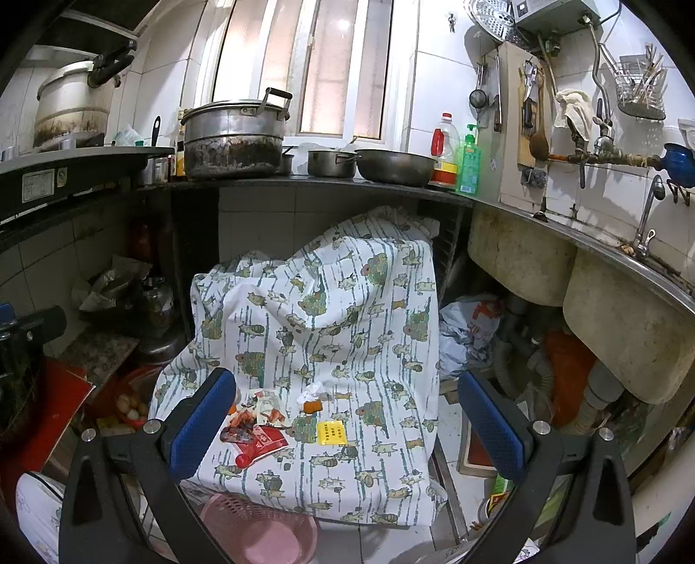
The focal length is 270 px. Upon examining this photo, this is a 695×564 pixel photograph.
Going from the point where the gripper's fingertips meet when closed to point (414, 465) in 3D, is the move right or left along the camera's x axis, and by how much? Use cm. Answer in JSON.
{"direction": "right", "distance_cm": 13.0}

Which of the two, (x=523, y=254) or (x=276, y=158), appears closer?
(x=523, y=254)

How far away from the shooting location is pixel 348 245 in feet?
2.03

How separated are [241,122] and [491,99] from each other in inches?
30.76

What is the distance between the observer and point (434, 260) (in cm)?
73.2

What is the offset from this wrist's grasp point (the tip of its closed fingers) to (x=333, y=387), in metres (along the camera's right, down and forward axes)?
(-0.034, 0.193, 0.488)

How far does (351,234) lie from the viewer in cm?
66.7

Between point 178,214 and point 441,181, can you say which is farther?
point 441,181

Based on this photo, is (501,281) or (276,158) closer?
(501,281)

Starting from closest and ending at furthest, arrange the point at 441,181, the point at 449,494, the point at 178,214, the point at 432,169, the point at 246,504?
1. the point at 246,504
2. the point at 449,494
3. the point at 178,214
4. the point at 432,169
5. the point at 441,181

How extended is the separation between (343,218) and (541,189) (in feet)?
2.32

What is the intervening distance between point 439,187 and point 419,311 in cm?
43.0

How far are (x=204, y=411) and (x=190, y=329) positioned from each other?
0.81 metres

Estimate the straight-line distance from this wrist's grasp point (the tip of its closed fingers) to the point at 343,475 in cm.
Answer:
41.0

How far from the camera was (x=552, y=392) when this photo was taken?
44.6cm

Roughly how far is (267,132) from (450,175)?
57.3 centimetres

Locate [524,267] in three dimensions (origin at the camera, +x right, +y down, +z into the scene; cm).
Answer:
(34.0, -4.9, 43.0)

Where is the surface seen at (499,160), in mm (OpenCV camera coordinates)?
(472, -410, 659)

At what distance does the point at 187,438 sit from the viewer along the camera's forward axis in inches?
2.62

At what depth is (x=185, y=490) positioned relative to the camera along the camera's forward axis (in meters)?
0.40

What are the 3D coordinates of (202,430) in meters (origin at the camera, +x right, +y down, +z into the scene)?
(-0.053, 0.050, 0.078)

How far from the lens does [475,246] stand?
0.60 meters

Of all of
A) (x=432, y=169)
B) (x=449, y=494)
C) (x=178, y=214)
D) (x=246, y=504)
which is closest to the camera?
(x=246, y=504)

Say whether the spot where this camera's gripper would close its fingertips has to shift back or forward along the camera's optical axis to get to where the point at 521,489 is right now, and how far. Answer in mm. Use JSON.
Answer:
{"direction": "back", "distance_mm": 86}

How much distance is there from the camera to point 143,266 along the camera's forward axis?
71.0 centimetres

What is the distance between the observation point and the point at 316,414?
54.4 cm

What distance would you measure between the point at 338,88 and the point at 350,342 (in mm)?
973
